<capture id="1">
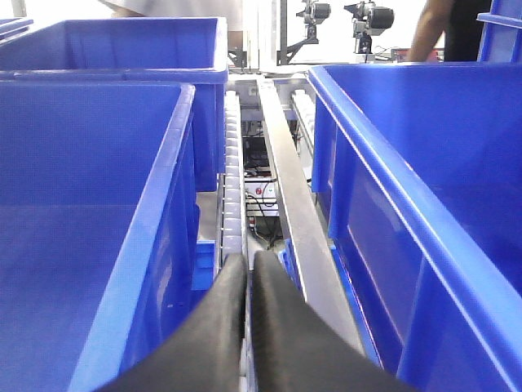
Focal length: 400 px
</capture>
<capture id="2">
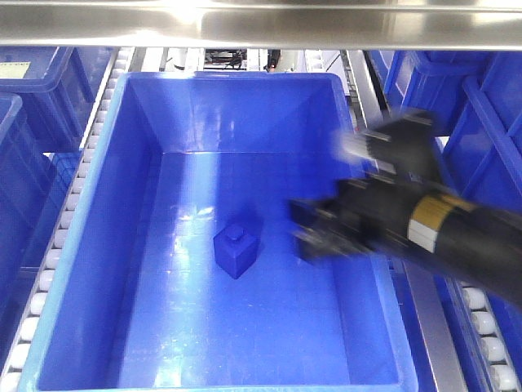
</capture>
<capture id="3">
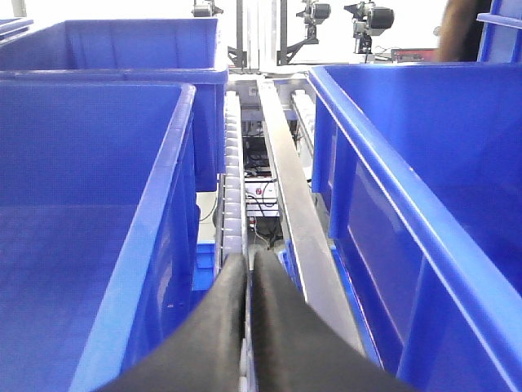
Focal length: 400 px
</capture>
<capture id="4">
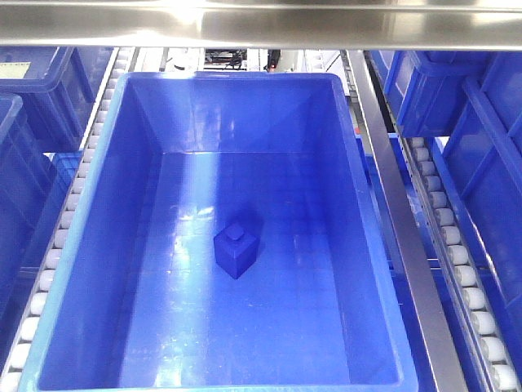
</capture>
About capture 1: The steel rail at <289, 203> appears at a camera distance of 0.47 meters.
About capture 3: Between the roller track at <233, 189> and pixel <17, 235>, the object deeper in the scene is the roller track at <233, 189>.
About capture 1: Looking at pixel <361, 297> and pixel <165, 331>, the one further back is pixel <361, 297>.
